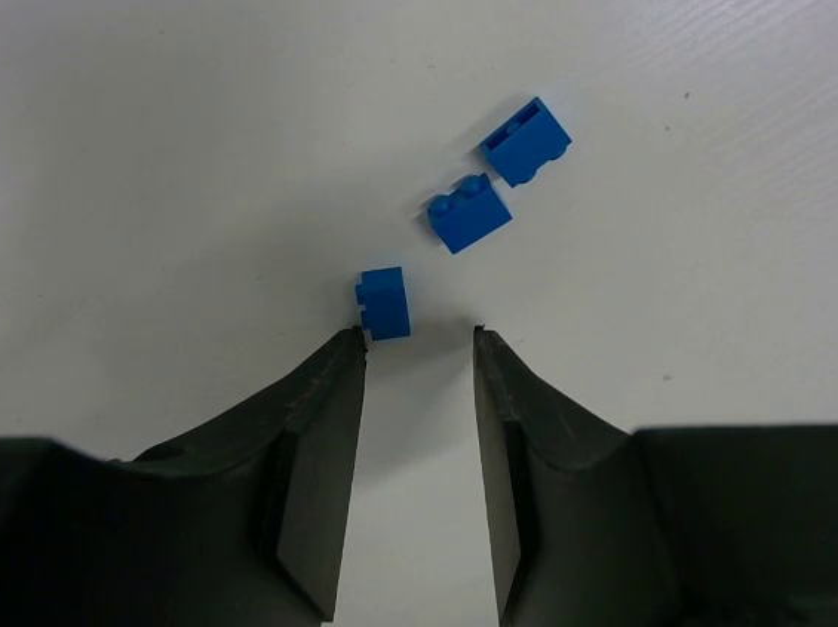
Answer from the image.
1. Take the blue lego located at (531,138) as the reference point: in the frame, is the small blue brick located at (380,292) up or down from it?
Down.
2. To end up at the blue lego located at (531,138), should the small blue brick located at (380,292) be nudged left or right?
Right.
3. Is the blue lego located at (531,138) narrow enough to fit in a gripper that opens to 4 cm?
Yep.
